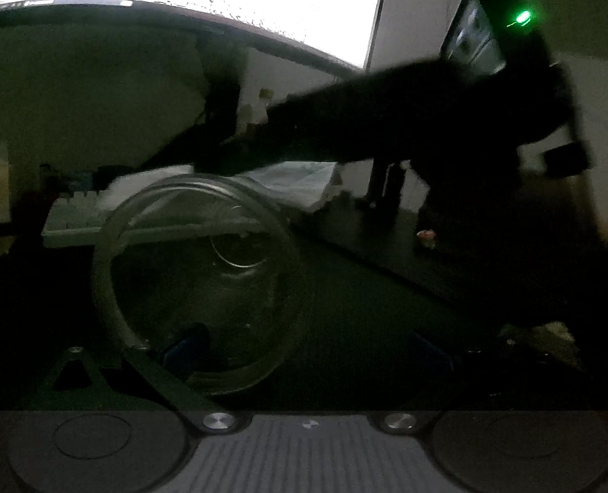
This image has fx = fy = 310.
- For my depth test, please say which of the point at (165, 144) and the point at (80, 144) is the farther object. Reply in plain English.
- It would be the point at (165, 144).
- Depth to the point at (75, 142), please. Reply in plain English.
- Roughly 45.0 cm from the viewpoint.
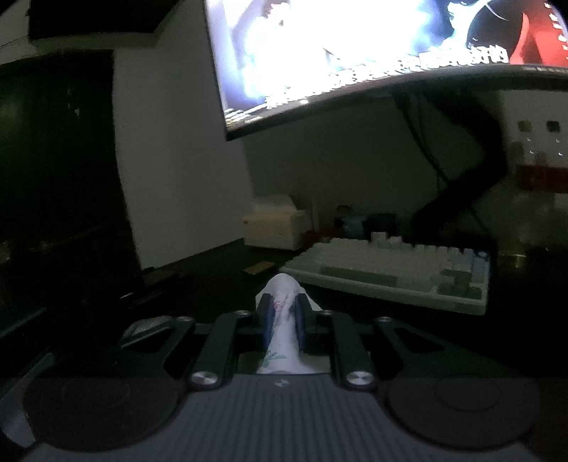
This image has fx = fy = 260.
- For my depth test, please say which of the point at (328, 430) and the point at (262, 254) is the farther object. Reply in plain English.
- It would be the point at (262, 254).
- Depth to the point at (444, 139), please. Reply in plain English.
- Roughly 43.7 cm from the viewpoint.
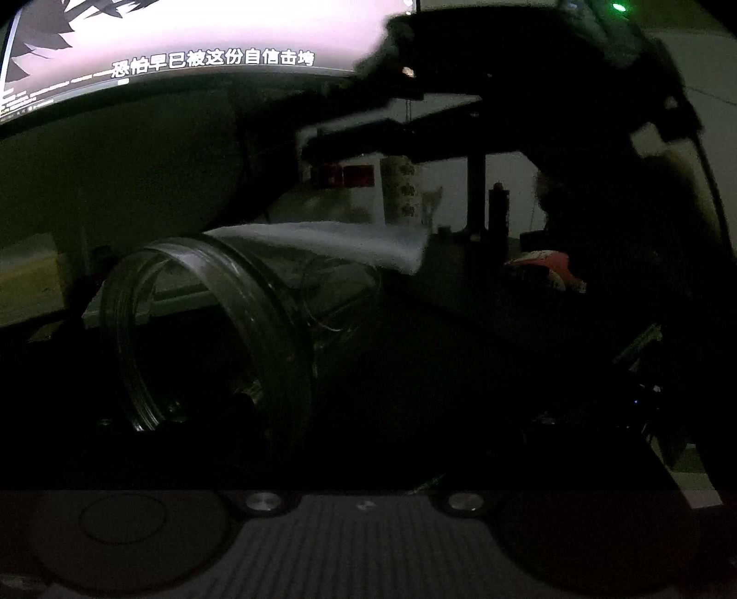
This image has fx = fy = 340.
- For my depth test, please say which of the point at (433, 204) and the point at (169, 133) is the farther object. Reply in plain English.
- It would be the point at (433, 204).
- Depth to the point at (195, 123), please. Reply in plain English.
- Roughly 51.3 cm from the viewpoint.
